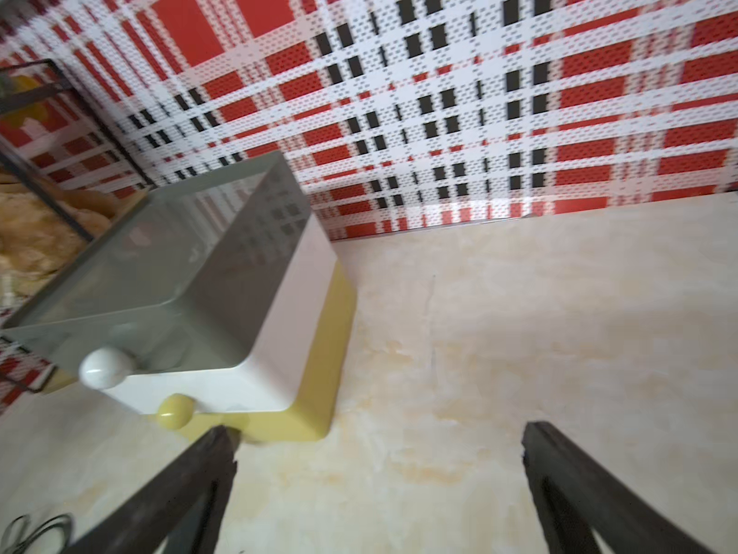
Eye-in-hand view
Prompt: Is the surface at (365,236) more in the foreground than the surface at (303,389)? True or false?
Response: false

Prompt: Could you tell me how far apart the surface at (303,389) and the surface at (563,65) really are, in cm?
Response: 44.1 cm

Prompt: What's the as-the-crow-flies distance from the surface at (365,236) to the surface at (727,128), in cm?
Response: 49.8 cm

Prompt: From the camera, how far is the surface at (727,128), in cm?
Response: 34.4 cm

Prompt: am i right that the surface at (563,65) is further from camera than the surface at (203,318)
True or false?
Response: true

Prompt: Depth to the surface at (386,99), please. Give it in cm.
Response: 42.7 cm

